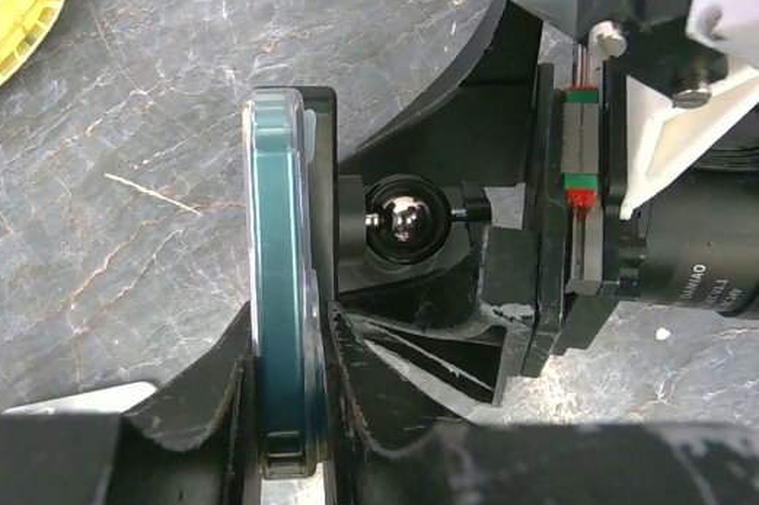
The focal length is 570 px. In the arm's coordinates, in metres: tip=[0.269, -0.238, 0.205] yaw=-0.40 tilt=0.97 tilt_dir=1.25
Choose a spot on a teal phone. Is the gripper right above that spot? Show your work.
Teal phone: at (284, 285)
Where the gripper would land: (339, 303)
Offset right in the picture: about 0.005 m, ignoring height (the point only appears left of the landing spot because of the viewpoint)
Offset up in the picture: about 0.006 m
Picture right, in the arm's axes = (cos(yaw), sin(yaw)) = (cos(-0.40), sin(-0.40)) = (0.921, -0.389)
Picture up, in the arm's axes = (-sin(yaw), cos(yaw)) = (0.389, 0.921)
Move = offset right * picture right + offset up * picture up = 0.005 * (0.921, -0.389) + 0.006 * (0.389, 0.921) = (0.007, 0.004) m
Target = tip + move = (0.269, -0.238) + (0.007, 0.004) = (0.276, -0.234) m
Distance to move = sqrt(0.007^2 + 0.004^2) = 0.008 m
Lined up (within 0.02 m)? 0.008 < 0.02, so yes
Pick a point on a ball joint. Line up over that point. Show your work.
Ball joint: at (407, 217)
Where the gripper would land: (339, 303)
Offset right in the picture: about 0.031 m
Offset up in the picture: about 0.027 m
Picture right, in the arm's axes = (cos(yaw), sin(yaw)) = (cos(-0.40), sin(-0.40)) = (0.921, -0.389)
Picture up, in the arm's axes = (-sin(yaw), cos(yaw)) = (0.389, 0.921)
Move = offset right * picture right + offset up * picture up = 0.031 * (0.921, -0.389) + 0.027 * (0.389, 0.921) = (0.039, 0.013) m
Target = tip + move = (0.269, -0.238) + (0.039, 0.013) = (0.308, -0.225) m
Distance to move = sqrt(0.039^2 + 0.013^2) = 0.041 m
Lined up before moving (within 0.02 m)? 0.041 >= 0.02, so no
